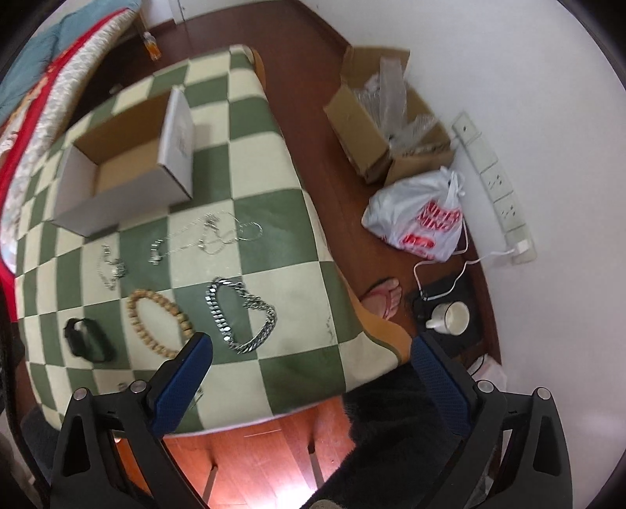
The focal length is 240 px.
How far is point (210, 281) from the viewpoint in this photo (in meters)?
0.213

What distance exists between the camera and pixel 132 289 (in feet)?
0.669

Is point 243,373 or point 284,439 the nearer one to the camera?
point 243,373

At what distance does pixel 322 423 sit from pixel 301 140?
0.886m

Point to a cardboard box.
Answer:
(384,133)

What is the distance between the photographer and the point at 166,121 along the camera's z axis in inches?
6.47

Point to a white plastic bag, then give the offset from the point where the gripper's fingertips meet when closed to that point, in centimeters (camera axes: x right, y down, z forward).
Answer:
(423, 219), offset (26.8, -14.8, 40.3)

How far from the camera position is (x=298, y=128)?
74.9 centimetres

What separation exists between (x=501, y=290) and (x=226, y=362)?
725 millimetres

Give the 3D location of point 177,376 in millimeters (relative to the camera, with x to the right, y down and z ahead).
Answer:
(-49, 40, 72)

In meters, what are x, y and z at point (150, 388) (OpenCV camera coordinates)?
(-0.056, 0.042, 0.062)

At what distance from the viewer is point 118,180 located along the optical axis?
22.2cm

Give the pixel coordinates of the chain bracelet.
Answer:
(241, 313)

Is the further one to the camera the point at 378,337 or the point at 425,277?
the point at 425,277

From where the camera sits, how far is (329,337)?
0.211 m

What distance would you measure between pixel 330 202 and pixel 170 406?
2.255 ft

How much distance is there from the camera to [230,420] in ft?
0.624

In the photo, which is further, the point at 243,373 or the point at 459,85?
the point at 459,85

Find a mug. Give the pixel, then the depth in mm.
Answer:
(450, 317), 558 mm

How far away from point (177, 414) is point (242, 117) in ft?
0.989

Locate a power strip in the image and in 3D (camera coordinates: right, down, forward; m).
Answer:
[497, 188], at (0.483, -0.201, 0.465)

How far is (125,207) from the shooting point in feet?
0.626
